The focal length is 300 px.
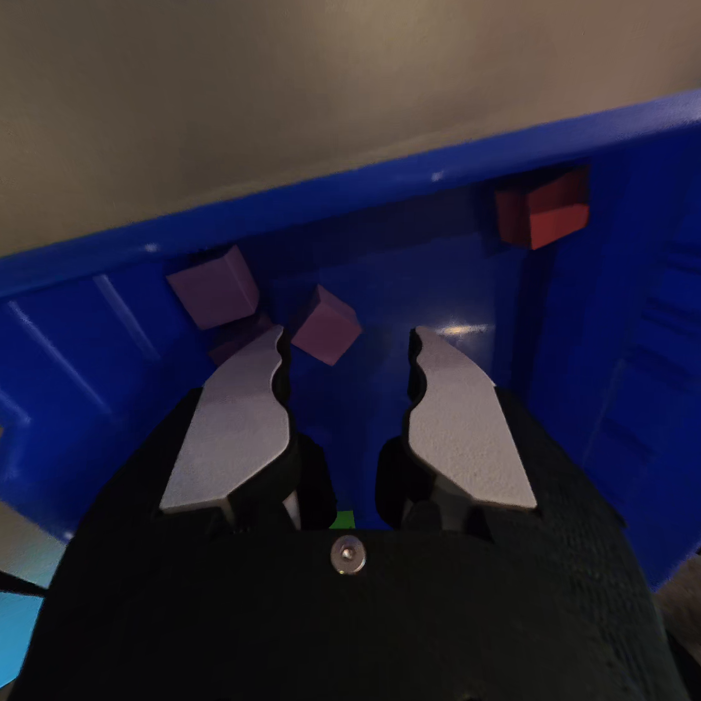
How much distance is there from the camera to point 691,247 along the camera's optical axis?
0.104m

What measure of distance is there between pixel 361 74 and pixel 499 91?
5.8 centimetres

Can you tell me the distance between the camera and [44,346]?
0.070 m

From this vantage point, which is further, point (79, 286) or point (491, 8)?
point (491, 8)

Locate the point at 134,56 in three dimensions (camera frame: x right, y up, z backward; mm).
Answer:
(-74, 101, -102)

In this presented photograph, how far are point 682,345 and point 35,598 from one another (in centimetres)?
51.8

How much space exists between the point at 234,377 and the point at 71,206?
0.346 ft

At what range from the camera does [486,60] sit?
115 mm

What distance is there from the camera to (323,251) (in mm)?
143

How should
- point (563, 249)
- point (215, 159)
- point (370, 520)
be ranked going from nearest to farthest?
point (215, 159) < point (563, 249) < point (370, 520)

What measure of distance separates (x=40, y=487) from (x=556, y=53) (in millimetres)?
216

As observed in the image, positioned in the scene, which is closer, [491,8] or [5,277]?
[5,277]

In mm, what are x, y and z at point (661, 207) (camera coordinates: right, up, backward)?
(114, 52, -108)

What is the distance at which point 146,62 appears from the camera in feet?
0.339

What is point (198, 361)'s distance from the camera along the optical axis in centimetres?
13.0

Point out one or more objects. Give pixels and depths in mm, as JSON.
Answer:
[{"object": "blue plastic bin", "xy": [380, 189], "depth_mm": 42}, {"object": "purple cube", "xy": [326, 329], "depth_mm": 135}, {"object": "red cube", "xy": [544, 212], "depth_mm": 122}]

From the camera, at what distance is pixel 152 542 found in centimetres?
5.5

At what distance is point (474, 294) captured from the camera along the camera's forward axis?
16.6 centimetres
